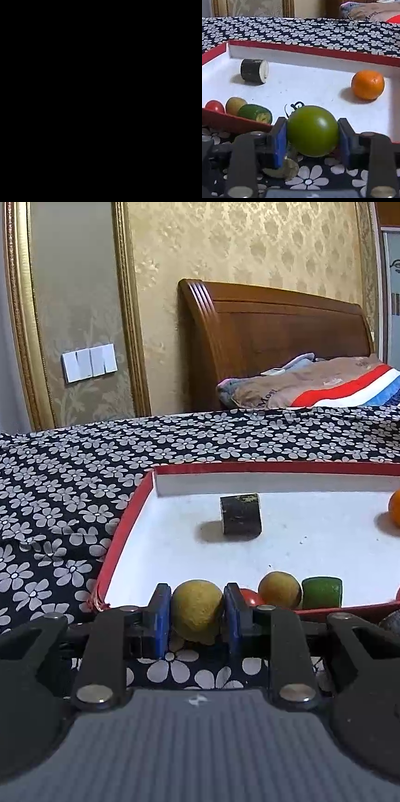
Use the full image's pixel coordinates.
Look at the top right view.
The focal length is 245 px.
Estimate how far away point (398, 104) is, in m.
0.31
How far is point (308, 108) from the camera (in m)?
0.14
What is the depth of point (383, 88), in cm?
31.2
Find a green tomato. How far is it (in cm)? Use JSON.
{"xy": [313, 129], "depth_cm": 12.6}
